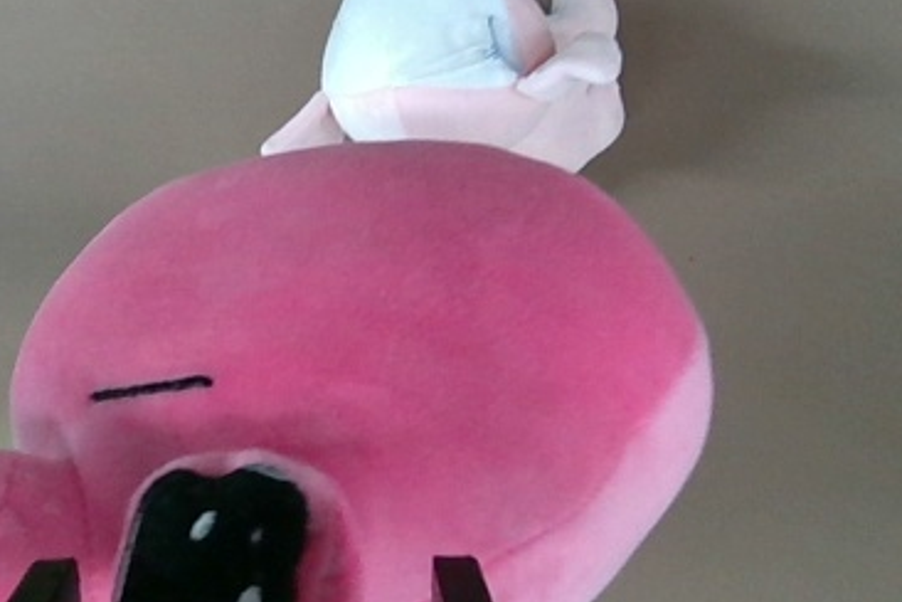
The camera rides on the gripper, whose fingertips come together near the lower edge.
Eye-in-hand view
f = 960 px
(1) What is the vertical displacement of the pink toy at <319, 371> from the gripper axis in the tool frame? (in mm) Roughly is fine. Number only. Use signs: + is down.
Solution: -31
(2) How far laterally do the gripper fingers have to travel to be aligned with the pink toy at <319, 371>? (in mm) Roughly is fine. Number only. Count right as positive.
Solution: 12
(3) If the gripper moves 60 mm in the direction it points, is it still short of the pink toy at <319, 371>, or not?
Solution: No
